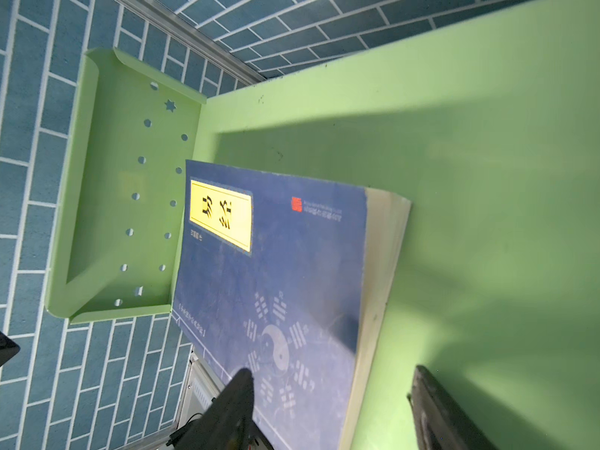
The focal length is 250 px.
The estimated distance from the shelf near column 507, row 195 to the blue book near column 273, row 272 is 10.2 centimetres.
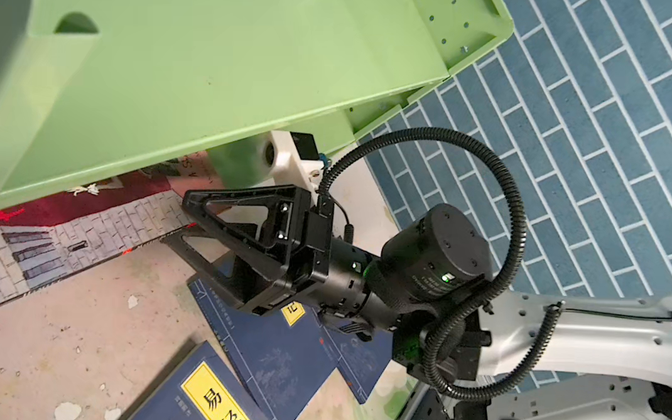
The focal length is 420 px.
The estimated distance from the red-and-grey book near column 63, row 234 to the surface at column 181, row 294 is 19.7 centimetres.
